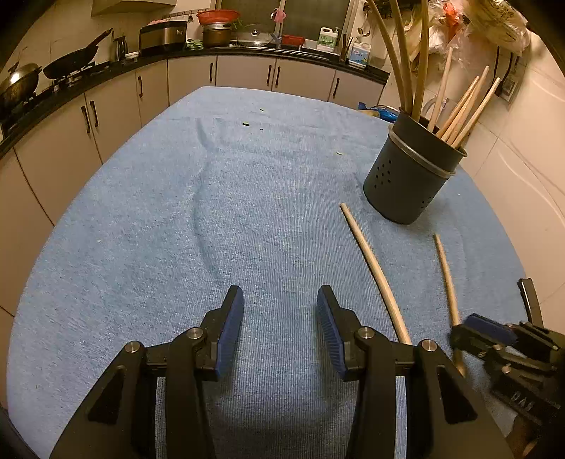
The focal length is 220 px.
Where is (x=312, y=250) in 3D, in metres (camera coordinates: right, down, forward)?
(0.024, 0.011, 0.164)

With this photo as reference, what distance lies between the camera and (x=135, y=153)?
0.21 m

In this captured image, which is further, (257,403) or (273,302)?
(273,302)

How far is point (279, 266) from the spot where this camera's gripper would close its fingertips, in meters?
0.02

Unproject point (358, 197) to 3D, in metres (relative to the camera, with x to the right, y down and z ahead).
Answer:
(0.082, -0.040, 0.217)

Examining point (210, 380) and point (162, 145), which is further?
point (162, 145)

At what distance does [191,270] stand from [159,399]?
88 mm

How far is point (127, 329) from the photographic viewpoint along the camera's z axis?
10.0cm

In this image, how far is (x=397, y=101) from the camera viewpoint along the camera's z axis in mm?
932

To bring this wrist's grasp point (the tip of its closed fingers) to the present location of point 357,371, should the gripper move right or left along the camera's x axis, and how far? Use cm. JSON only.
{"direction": "right", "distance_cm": 2.8}

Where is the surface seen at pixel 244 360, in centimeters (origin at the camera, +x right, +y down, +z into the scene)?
(-2.0, 7.0, 10.6)

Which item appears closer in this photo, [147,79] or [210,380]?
[210,380]

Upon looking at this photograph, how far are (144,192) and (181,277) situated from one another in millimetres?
101

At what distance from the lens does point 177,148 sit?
0.737ft

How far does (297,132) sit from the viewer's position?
0.29 metres

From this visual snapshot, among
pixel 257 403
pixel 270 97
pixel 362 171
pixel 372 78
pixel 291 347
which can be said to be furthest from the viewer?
pixel 372 78

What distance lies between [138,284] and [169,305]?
0.092 ft

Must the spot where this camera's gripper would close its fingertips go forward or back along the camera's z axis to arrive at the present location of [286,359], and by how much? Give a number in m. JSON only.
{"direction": "back", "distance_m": 0.020}

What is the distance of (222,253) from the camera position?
14.9 cm

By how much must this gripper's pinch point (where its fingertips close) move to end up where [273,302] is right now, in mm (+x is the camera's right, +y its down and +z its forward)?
(-4, 7, 2)

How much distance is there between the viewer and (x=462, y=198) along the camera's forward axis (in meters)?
0.29

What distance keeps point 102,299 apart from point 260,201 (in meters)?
0.15

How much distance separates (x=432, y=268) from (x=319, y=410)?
165mm

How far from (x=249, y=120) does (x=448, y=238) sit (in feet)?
1.06

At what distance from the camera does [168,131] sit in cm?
25.0

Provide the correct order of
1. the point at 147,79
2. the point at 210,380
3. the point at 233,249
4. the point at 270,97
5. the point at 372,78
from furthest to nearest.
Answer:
the point at 372,78, the point at 147,79, the point at 270,97, the point at 233,249, the point at 210,380

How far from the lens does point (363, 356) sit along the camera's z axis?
0.221 feet
